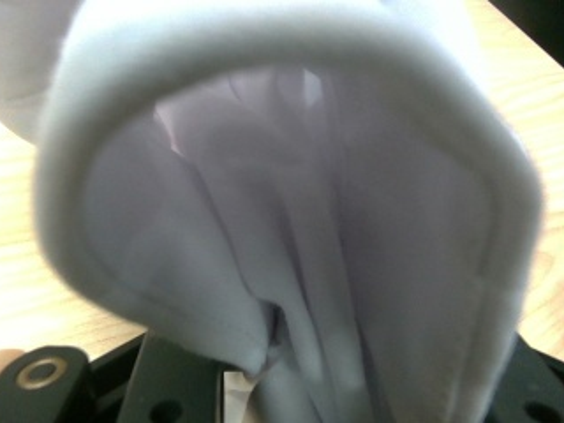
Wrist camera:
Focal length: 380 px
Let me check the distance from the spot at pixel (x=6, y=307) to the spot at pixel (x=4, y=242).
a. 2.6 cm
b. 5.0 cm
a
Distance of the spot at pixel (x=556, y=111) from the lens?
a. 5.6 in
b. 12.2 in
b
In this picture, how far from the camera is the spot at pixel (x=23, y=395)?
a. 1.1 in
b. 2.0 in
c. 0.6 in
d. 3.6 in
b
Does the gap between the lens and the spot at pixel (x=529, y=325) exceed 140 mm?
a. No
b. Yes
b
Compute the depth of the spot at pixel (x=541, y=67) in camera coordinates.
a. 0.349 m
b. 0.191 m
a
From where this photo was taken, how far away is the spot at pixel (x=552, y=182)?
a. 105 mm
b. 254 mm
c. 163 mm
b
